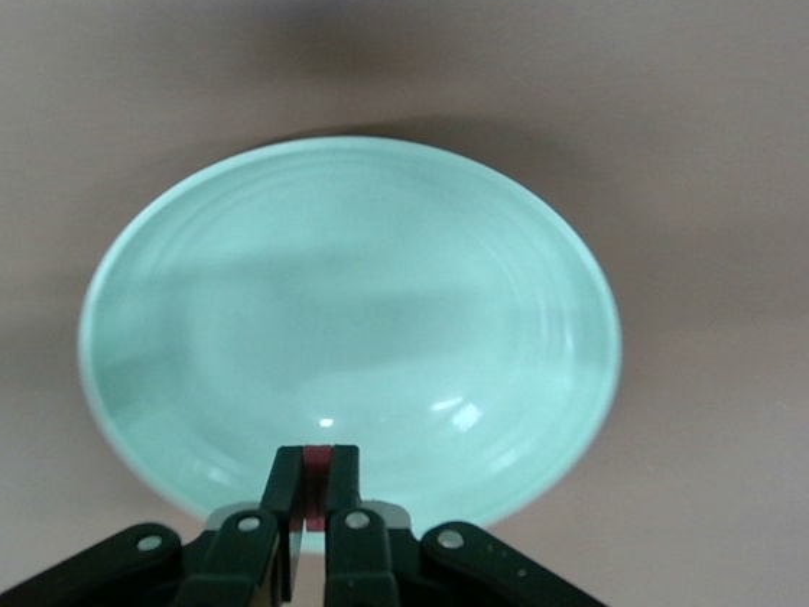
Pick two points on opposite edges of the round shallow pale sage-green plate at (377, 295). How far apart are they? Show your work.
Real size ≈ 18.8 cm
Opposite edges: (84, 310), (618, 352)
Apparent size = sqrt((618 - 84)^2 + (352 - 310)^2) = 536 px
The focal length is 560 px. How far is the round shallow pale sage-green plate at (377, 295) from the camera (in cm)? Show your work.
Depth = focal length * real size / apparent size = 560 * 18.8 / 536 = 19.6 cm
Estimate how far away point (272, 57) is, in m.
0.177
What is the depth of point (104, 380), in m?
0.210
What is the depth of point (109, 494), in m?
0.281
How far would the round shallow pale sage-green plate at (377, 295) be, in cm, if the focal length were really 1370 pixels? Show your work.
Depth = focal length * real size / apparent size = 1370 * 18.8 / 536 = 48.1 cm
